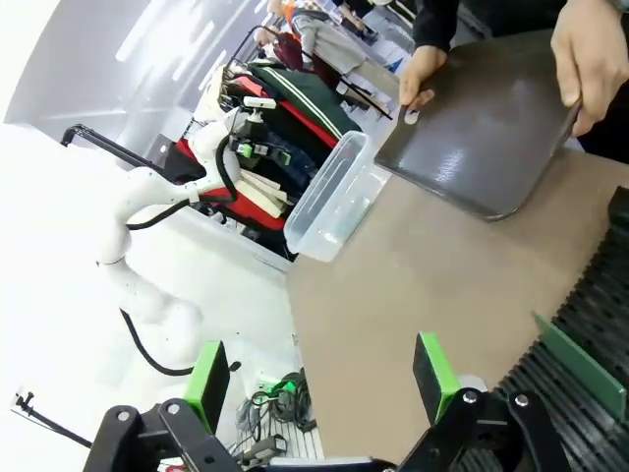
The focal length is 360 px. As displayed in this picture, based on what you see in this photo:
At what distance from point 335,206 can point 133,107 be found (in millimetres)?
4022

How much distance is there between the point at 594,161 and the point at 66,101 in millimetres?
3139

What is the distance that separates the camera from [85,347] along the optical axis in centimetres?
176.0

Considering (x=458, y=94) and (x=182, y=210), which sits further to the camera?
(x=182, y=210)

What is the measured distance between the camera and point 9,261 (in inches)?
57.42

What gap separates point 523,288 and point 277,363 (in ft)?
2.67

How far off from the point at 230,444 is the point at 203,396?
1.26 metres

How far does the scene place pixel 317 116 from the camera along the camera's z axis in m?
1.76

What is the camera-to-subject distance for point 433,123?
574 mm

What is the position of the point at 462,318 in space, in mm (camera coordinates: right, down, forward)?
(193, 98, 431)

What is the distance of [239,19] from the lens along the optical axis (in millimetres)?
5370

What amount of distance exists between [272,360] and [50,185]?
1664 mm

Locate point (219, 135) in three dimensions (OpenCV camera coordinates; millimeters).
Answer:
(-240, -272, 848)

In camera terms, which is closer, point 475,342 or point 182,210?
point 475,342

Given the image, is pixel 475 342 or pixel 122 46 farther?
pixel 122 46

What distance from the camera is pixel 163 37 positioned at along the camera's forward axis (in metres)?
3.26

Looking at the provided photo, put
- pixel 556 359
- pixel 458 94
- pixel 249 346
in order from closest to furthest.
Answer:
1. pixel 556 359
2. pixel 458 94
3. pixel 249 346

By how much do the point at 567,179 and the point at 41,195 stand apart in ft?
7.41

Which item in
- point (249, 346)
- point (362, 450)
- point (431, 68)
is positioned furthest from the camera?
point (249, 346)

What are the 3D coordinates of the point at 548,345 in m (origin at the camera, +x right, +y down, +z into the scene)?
(0.226, 0.099, 0.281)

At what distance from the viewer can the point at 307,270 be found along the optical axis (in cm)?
96.0

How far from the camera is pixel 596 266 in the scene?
27.4 centimetres

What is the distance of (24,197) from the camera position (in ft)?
4.96
